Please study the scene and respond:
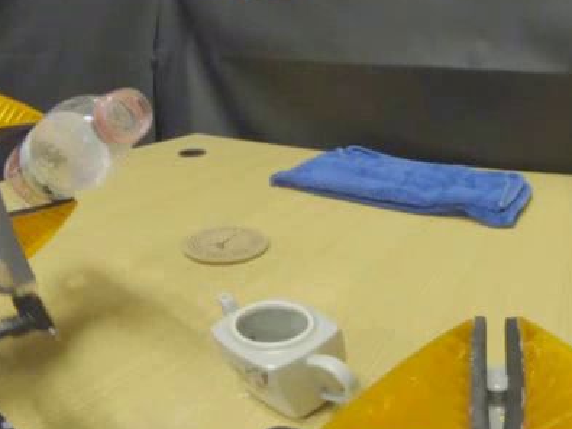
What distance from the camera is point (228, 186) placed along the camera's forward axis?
27.73 inches

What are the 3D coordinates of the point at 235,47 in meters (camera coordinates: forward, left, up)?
(0.946, 0.132, 0.387)

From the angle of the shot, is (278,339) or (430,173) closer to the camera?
(278,339)

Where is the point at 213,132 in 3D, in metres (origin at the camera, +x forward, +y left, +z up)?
(1.091, 0.180, 0.205)

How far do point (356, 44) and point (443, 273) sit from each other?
53.4 cm

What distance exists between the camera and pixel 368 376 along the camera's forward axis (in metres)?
0.285

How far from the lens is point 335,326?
250 millimetres

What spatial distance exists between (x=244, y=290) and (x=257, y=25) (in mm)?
702

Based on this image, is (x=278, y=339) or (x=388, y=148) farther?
(x=388, y=148)

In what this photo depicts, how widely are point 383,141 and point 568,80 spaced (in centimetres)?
34.7

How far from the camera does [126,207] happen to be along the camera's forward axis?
0.629 meters

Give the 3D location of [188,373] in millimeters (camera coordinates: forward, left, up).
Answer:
(302, 79, -123)

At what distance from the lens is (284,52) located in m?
0.867

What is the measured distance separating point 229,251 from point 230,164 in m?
0.372

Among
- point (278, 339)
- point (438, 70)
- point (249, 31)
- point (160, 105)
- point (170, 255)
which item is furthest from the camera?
point (160, 105)

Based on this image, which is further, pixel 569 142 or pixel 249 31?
pixel 249 31

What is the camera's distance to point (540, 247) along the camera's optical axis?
16.48 inches

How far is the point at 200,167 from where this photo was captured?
32.02 inches

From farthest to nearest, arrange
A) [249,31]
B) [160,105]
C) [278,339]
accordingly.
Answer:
[160,105] > [249,31] > [278,339]

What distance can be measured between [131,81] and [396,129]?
0.714m

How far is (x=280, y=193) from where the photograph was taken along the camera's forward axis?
66.0cm

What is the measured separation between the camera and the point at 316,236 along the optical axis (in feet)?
1.682

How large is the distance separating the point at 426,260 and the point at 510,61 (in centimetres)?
39.0
